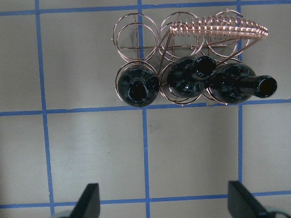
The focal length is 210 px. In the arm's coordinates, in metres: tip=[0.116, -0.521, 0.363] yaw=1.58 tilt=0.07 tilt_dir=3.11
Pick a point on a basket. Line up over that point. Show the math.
Basket: pixel (218, 30)
Spot straight below the gripper: (151, 128)
Gap right in the picture ≈ 0.052 m
Gap up in the picture ≈ 0.127 m
Picture right, in the arm's axes = (cos(yaw), sin(yaw)) = (cos(1.58), sin(1.58)) = (-0.009, 1.000)
Picture up, in the arm's axes = (-sin(yaw), cos(yaw)) = (-1.000, -0.009)
Move = gap right × picture right + gap up × picture up = 0.052 × (-0.009, 1.000) + 0.127 × (-1.000, -0.009) = (-0.127, 0.051) m
Target = tip + move = (0.116, -0.521) + (-0.127, 0.051) = (-0.011, -0.470) m
Distance to move = √((-0.127)² + 0.051²) = 0.137 m
Lined up to begin with (within 0.02 m)? 0.137 ≥ 0.02, so no
